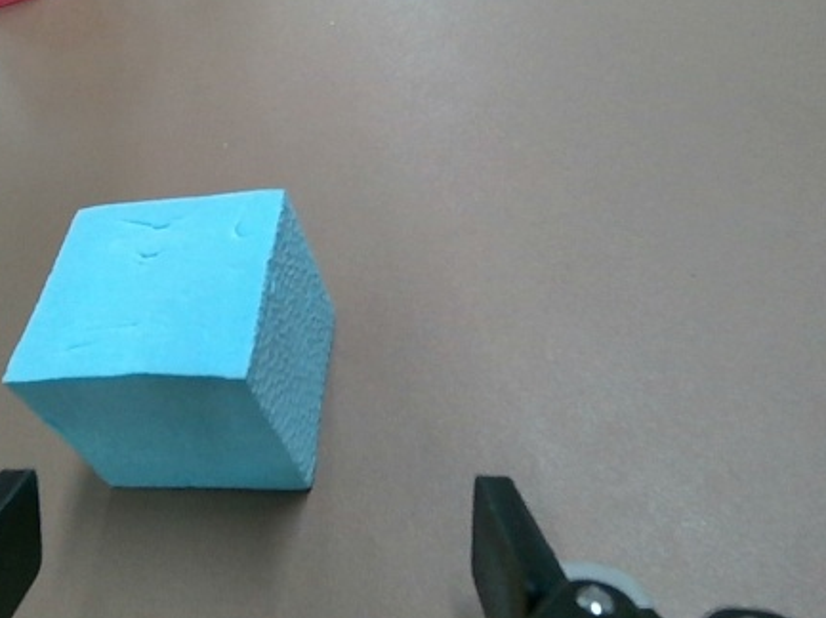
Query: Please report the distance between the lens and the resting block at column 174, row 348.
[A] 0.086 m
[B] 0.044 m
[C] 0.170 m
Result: C
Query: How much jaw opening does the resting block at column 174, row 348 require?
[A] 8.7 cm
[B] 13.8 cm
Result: A
